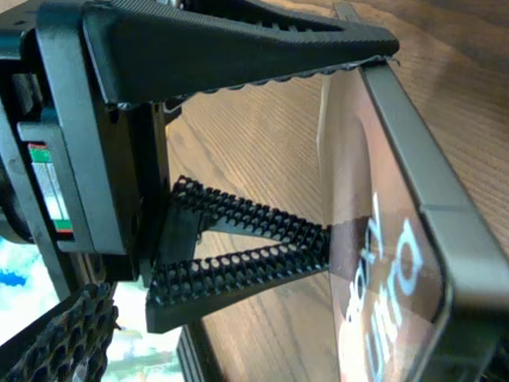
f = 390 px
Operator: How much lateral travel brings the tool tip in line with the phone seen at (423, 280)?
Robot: Right: 2.5 centimeters.
